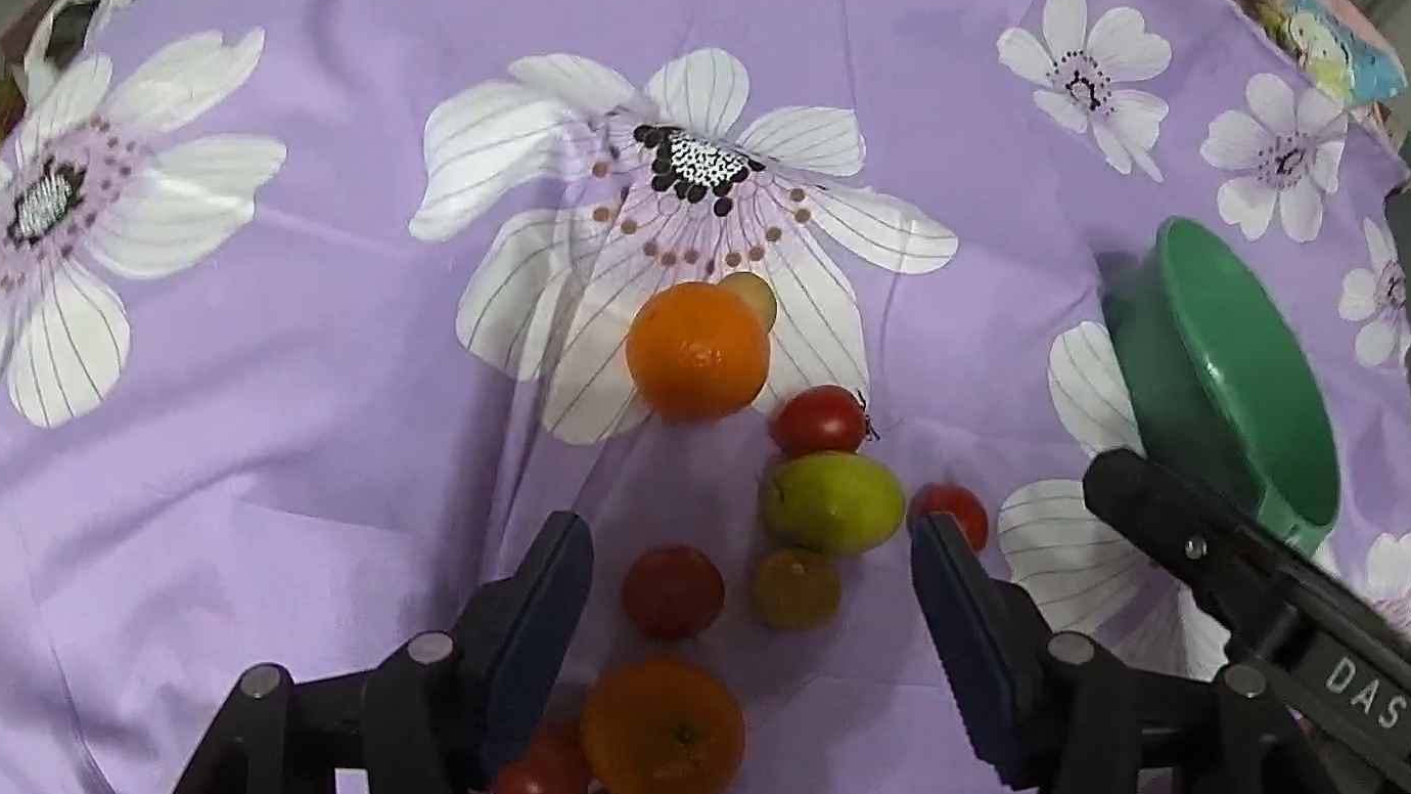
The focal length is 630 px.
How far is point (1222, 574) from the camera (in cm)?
9.7
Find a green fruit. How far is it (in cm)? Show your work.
Location: (819, 501)
Endpoints: (761, 503), (904, 503)
Span in pixels = 904 - 761 = 143 px
Physical span ~ 4.5 cm
Distance = focal length * physical span / span in pixels = 630 * 4.5 / 143 = 19.8 cm
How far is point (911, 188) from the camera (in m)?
0.322
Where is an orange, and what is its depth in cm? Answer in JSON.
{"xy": [660, 728], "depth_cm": 12.7}
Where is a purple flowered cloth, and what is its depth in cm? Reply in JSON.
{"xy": [597, 7], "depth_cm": 30.7}
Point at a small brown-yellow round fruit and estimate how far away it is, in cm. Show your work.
Location: (790, 589)
Endpoints: (749, 589), (840, 589)
Span in pixels = 840 - 749 = 91 px
Physical span ~ 2.7 cm
Distance = focal length * physical span / span in pixels = 630 * 2.7 / 91 = 18.7 cm
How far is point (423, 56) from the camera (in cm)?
23.6
